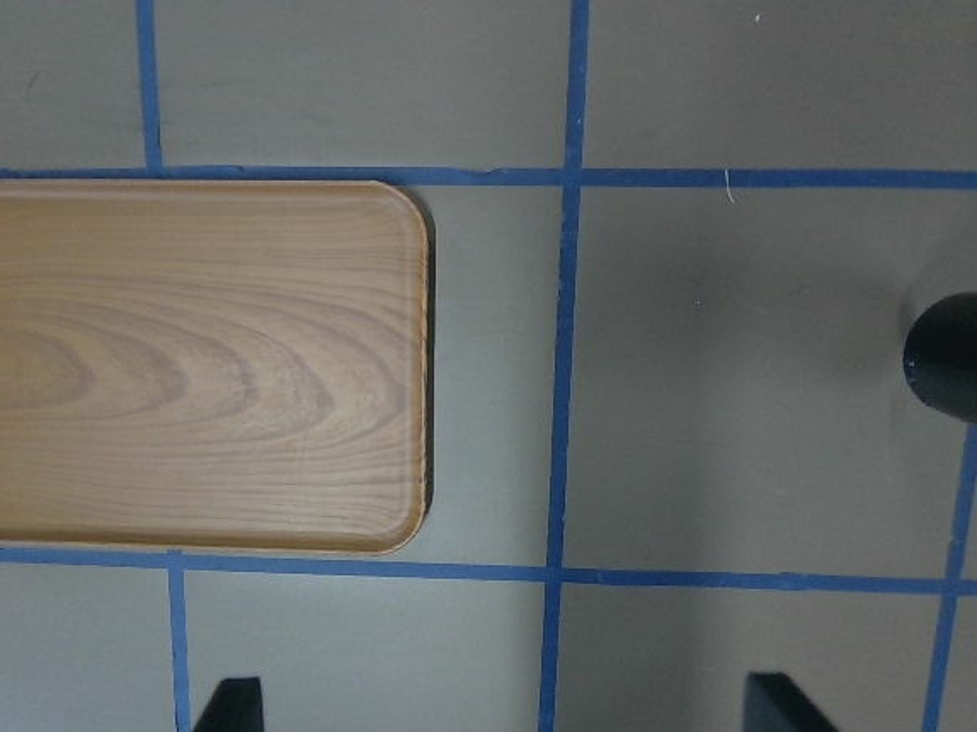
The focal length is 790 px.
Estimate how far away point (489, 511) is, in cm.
48.8
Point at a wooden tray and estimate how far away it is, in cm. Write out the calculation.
Pixel: (169, 361)
Opposite edges: (170, 183), (170, 543)
Apparent size = 543 - 183 = 360 px
True size ~ 22.3 cm
Depth = focal length * true size / apparent size = 790 * 22.3 / 360 = 48.9 cm
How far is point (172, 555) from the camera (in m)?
0.506
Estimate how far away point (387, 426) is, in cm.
47.9
